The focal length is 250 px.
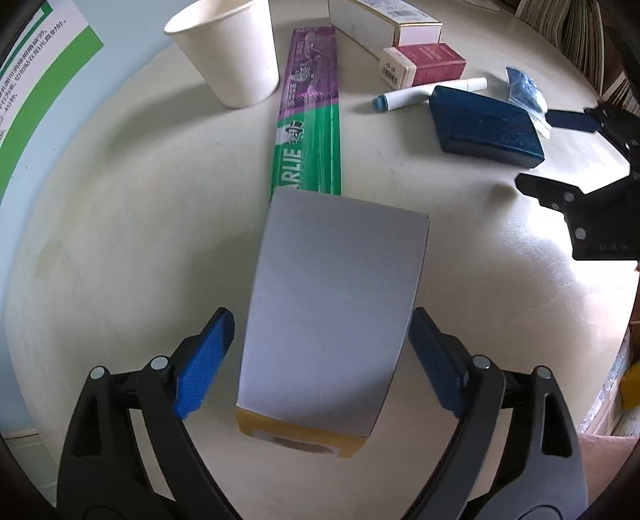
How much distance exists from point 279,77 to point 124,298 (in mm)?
201

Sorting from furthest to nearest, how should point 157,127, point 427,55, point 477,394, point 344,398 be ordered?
1. point 157,127
2. point 427,55
3. point 344,398
4. point 477,394

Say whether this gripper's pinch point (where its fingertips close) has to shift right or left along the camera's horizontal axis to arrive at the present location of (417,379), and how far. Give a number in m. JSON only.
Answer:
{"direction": "right", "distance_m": 0.053}

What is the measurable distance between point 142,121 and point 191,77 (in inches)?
2.49

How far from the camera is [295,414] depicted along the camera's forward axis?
80 millimetres

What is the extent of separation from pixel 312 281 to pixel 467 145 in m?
0.135

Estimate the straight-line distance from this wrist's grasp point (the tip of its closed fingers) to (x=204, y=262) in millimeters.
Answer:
73

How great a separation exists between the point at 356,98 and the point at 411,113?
40 mm

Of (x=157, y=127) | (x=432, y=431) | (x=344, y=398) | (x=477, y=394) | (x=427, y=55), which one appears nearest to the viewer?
(x=477, y=394)

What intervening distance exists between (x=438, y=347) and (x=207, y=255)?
126 mm

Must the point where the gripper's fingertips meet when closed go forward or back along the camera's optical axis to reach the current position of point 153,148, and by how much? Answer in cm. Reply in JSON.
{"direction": "forward", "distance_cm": 2.3}

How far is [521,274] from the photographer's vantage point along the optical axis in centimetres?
11.7

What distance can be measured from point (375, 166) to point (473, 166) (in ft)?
0.227

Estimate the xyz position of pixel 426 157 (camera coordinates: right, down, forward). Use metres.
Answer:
(0.066, -0.059, 0.136)

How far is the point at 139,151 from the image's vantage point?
0.154 meters

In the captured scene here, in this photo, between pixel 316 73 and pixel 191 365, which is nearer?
pixel 191 365

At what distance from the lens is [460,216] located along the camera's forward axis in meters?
0.127

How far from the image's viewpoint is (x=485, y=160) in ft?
0.443

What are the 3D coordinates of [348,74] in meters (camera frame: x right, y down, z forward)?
(0.022, -0.137, 0.154)

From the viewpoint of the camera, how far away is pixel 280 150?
0.477ft

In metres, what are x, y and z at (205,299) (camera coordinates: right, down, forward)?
(-0.065, 0.027, 0.128)

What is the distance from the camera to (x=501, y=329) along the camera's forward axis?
0.367ft

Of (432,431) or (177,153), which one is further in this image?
(177,153)

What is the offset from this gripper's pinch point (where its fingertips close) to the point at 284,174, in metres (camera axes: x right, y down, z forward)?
(-0.021, -0.082, 0.012)

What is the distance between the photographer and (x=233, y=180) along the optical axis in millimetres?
141

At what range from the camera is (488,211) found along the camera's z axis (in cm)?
12.7
